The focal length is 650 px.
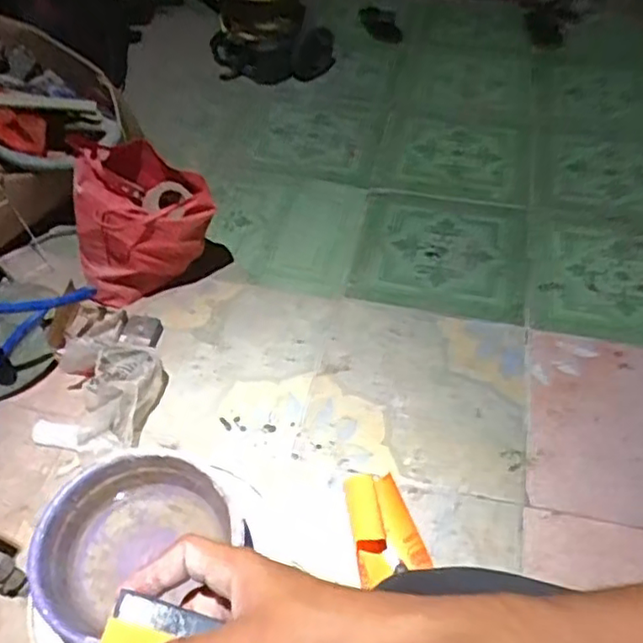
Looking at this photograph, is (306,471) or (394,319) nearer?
(306,471)

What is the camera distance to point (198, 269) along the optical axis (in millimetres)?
1386

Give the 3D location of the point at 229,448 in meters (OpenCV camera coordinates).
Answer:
(-0.162, 0.222, 1.140)

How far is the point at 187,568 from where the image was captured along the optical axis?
35.6cm

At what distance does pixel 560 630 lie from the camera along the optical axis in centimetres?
31.6

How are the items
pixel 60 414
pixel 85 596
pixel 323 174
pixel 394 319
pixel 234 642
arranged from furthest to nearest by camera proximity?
pixel 323 174 → pixel 394 319 → pixel 60 414 → pixel 85 596 → pixel 234 642

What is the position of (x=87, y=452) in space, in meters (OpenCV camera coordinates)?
(-0.406, 0.228, 1.130)

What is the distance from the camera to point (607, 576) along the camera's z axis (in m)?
1.004

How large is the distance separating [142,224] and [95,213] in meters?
0.088

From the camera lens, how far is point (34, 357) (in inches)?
50.94

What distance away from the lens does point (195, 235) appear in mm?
1322

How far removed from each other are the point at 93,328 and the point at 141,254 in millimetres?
173

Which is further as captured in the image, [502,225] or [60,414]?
[502,225]

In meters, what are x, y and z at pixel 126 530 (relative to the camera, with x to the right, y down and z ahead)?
(-0.209, 0.224, 0.696)

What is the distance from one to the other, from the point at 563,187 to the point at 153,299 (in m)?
1.020

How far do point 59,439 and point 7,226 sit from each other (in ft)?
1.603

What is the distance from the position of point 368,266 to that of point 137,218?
19.51 inches

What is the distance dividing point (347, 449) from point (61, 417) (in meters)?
0.522

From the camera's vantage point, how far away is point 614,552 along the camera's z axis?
102.8cm

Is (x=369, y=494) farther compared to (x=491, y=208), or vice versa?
(x=491, y=208)

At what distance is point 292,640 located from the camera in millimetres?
303

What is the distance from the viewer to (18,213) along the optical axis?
1.374 metres

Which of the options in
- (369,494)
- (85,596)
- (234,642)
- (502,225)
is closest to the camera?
(234,642)
